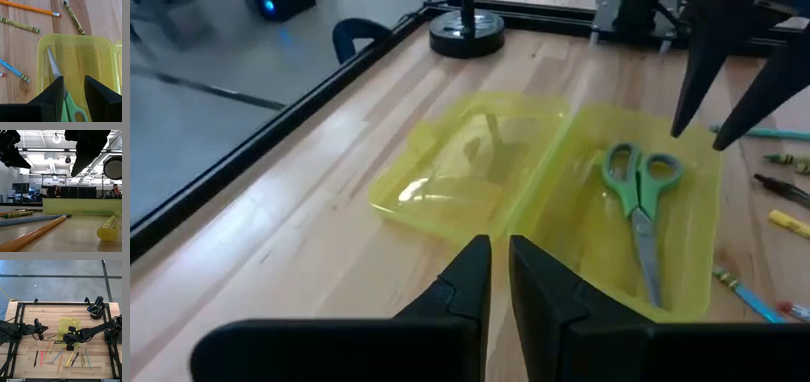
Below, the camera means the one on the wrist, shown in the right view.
**what is distance of the scissors near (642,207) to the camera
[cm]**
31.2

**The spot at pixel (686,225) vs the spot at pixel (254,25): is the first one nearer the camera?**
yes

**For this image, determine the depth of the spot at pixel (571,209). [cm]**
32.0

**Which one is closer up, the spot at pixel (407,291) or the spot at pixel (556,350)?**
spot at pixel (556,350)

**Find the distance between the spot at pixel (436,223) and the camera. [cm]**
31.7

**The spot at pixel (773,61) — depth (cm)?**
19.7

